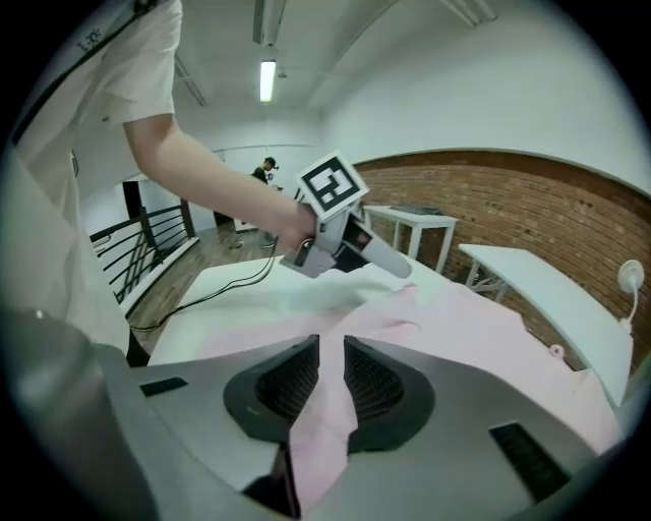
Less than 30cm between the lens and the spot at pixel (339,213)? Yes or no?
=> yes
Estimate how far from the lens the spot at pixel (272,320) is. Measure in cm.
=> 23.8cm
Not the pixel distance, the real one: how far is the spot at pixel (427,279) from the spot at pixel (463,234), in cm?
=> 142.8cm
